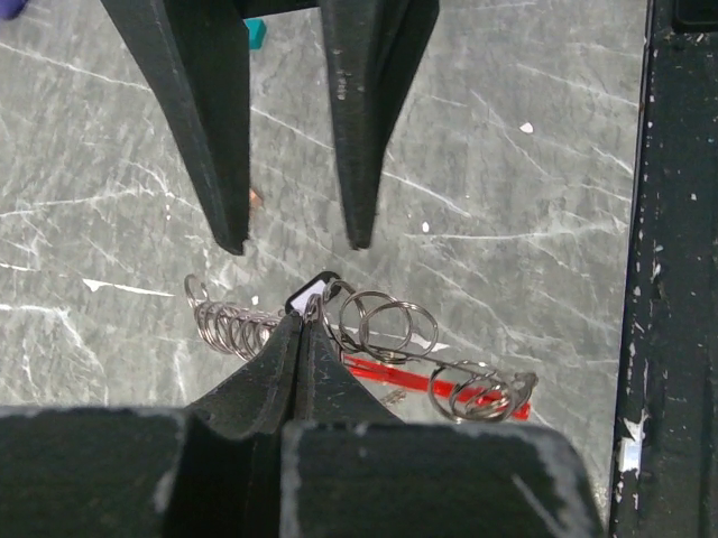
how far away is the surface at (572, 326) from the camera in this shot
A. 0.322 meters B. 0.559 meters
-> A
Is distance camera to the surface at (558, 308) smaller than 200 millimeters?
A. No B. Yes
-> A
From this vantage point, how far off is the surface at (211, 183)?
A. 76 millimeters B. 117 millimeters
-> B
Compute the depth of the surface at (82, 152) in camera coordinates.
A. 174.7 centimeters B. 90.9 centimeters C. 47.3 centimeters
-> C
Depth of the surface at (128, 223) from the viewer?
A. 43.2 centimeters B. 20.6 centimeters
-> A
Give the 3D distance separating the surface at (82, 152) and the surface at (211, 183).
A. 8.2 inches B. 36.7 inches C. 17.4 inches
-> C
